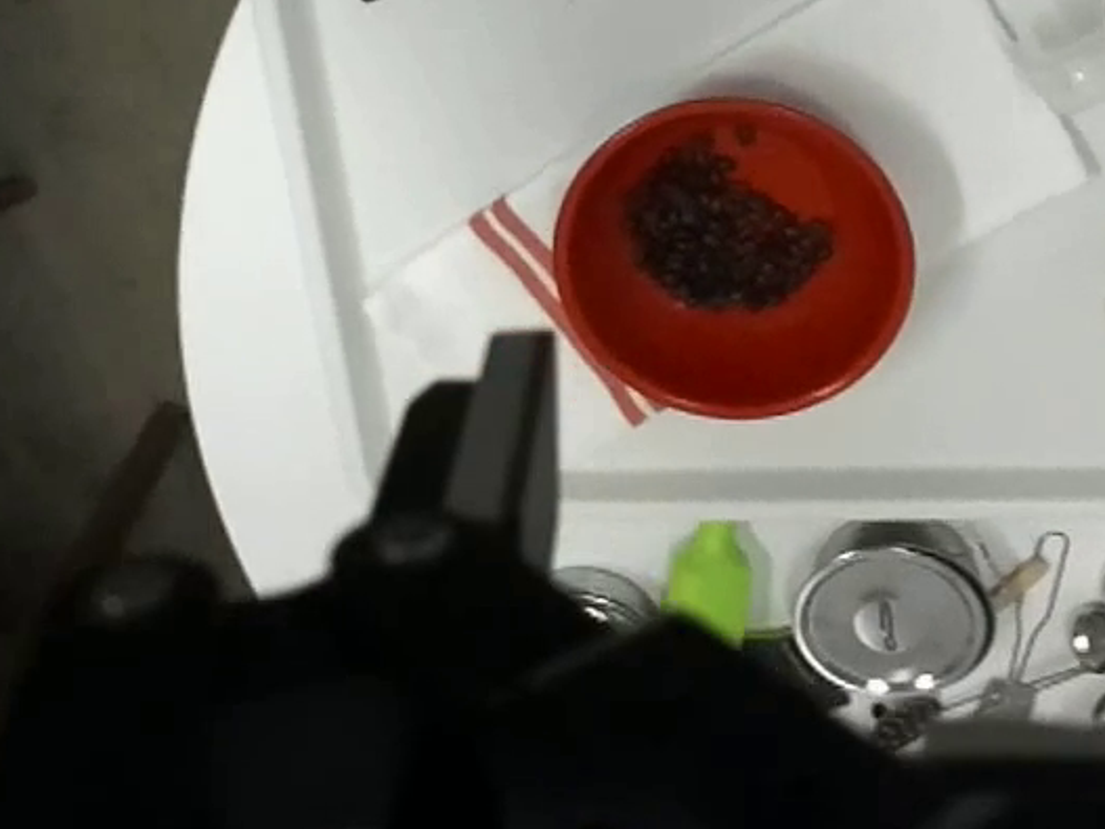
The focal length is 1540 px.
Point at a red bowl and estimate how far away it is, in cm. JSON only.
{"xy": [772, 351], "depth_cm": 75.3}
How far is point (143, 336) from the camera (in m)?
1.771
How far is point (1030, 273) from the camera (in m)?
0.750
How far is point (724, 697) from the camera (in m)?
0.092
